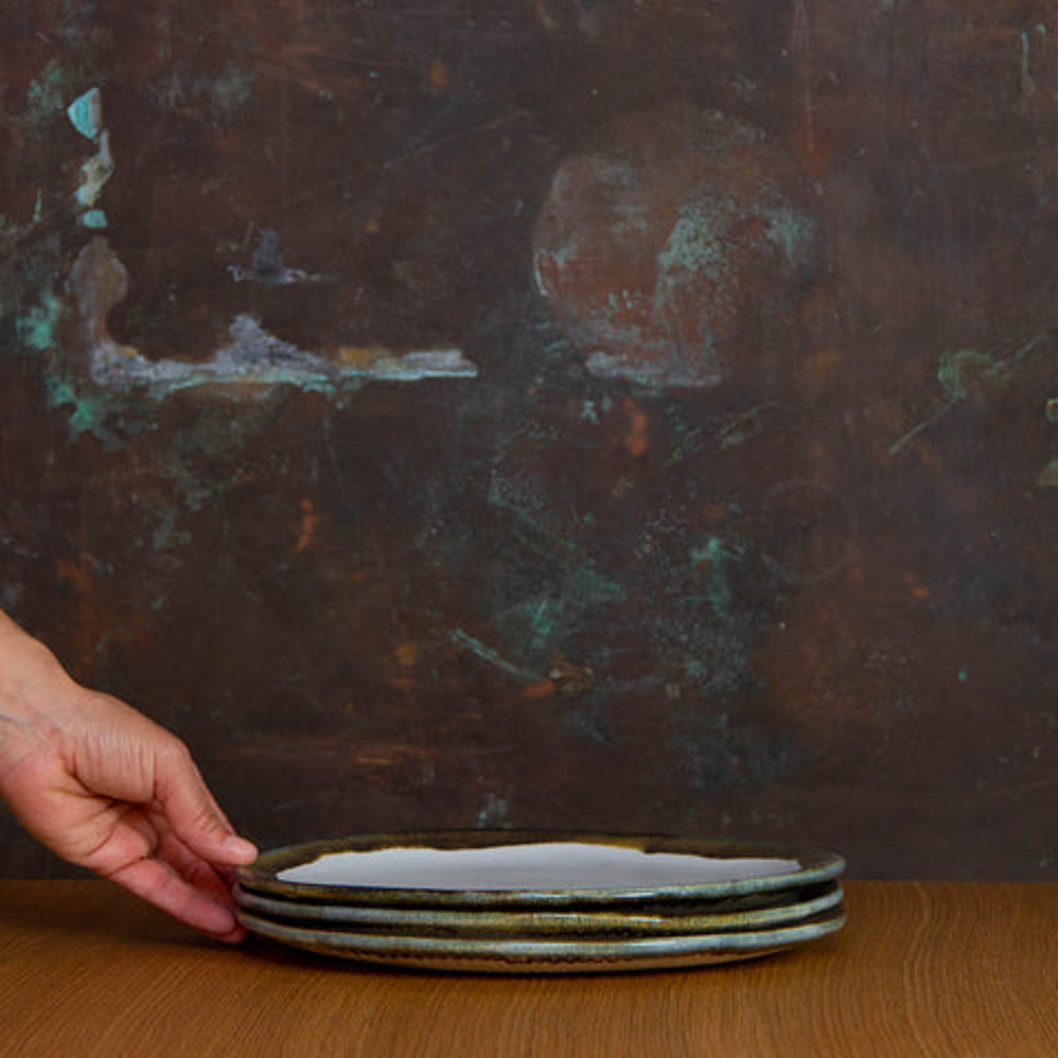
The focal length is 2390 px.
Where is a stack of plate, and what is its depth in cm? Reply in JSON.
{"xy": [541, 902], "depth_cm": 102.1}
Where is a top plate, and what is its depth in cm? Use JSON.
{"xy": [530, 867], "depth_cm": 119.0}
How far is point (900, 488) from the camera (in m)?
1.404
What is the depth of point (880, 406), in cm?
140.7
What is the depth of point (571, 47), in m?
1.421
